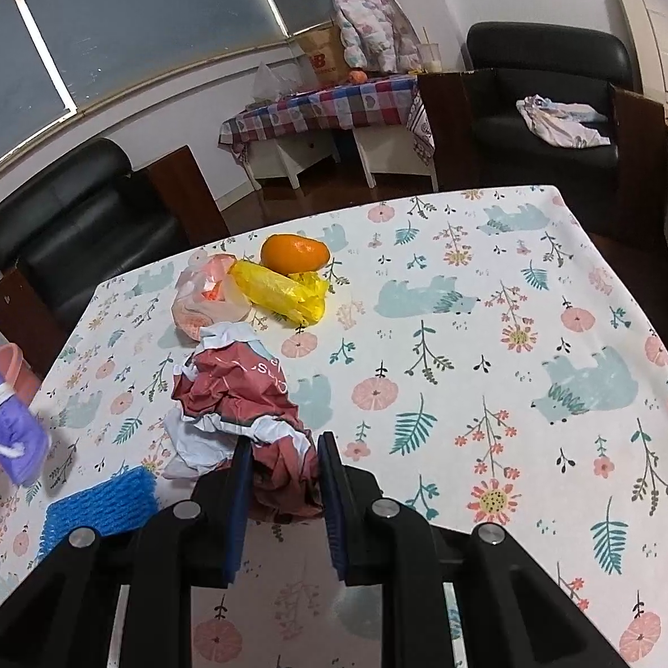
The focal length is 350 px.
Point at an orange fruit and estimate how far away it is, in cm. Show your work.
Position in the image: (284, 252)
Edge pixels: (260, 254), (330, 254)
Apparent size = 330 - 260 = 70 px
Actual size ≈ 5.4 cm
Depth = focal length · actual size / apparent size = 350 · 5.4 / 70 = 27.0 cm
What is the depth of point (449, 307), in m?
0.19
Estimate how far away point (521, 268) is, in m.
0.19
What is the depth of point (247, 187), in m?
2.06
